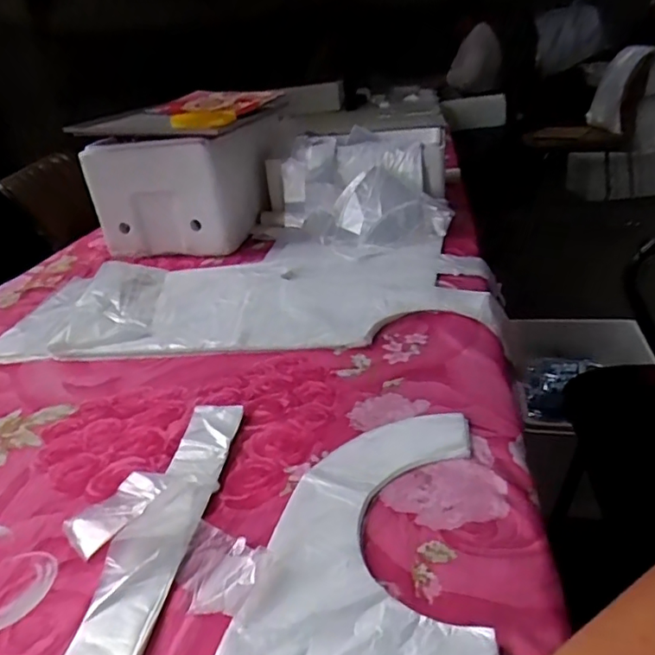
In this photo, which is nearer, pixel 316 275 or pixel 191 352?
pixel 191 352

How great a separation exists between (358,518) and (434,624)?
11.7 cm

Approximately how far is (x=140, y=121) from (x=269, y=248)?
0.335m

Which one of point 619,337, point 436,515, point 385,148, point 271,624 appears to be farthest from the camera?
point 619,337

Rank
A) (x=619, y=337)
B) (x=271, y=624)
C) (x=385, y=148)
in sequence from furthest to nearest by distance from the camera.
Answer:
(x=619, y=337)
(x=385, y=148)
(x=271, y=624)

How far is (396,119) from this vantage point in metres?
2.619

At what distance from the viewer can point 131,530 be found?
1.586 ft

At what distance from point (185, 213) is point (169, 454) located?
0.596 meters

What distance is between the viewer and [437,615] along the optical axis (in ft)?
1.344

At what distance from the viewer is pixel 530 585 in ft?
1.403

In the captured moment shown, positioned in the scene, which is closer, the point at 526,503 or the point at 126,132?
the point at 526,503

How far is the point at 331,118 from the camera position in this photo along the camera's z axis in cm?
242.7

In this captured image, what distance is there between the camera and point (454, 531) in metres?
0.476

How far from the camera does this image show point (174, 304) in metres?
0.901

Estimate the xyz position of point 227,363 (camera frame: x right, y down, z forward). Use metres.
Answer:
(-0.136, 0.049, 0.756)

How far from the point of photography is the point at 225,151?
1.021 m

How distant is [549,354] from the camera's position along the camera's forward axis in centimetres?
147.8

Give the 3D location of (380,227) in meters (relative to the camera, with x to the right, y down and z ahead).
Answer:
(0.103, -0.193, 1.075)

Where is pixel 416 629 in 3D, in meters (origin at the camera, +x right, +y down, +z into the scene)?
(0.064, 0.215, 0.396)

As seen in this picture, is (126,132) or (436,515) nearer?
(436,515)

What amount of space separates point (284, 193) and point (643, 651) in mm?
1052

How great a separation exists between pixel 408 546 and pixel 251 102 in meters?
1.027

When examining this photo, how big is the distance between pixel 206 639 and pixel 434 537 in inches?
7.74
